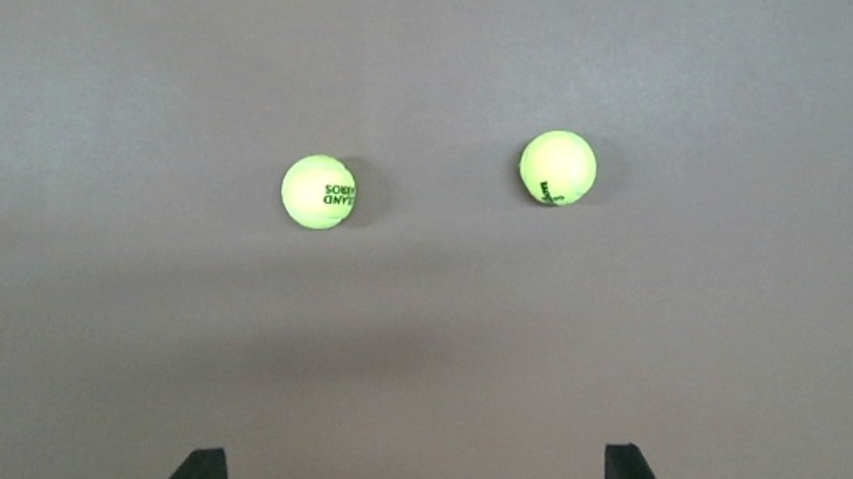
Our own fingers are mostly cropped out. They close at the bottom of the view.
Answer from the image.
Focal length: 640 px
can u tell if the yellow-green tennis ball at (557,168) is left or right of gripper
right

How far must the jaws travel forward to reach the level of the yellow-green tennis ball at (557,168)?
around 16.0in

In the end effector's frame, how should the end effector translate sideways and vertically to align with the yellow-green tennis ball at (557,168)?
3.9in right, 2.5in up

